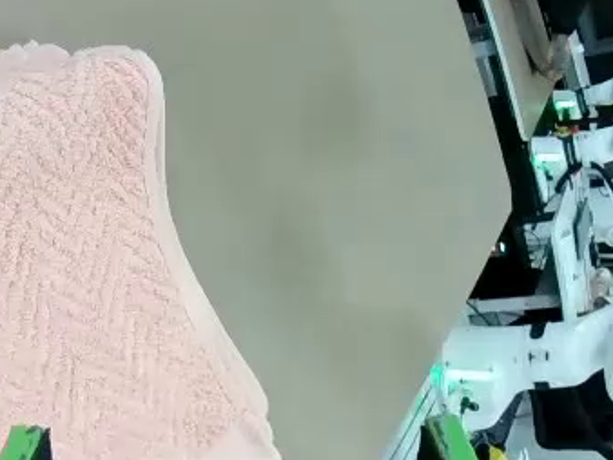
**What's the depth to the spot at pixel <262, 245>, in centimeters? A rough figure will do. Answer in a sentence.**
The spot at pixel <262, 245> is at a depth of 48 cm.

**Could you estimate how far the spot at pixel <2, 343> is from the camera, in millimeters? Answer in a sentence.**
Seen from the camera, the spot at pixel <2, 343> lies at a depth of 247 mm.

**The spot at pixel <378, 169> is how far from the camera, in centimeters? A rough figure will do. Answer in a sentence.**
The spot at pixel <378, 169> lies at roughly 68 cm from the camera.

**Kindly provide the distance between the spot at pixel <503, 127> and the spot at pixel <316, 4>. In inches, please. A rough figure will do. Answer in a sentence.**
Measured in 3D, the distance from the spot at pixel <503, 127> to the spot at pixel <316, 4> is 61 in.

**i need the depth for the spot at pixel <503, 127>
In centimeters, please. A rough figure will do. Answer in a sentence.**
The spot at pixel <503, 127> is at a depth of 204 cm.

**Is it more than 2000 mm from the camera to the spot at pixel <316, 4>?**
No.

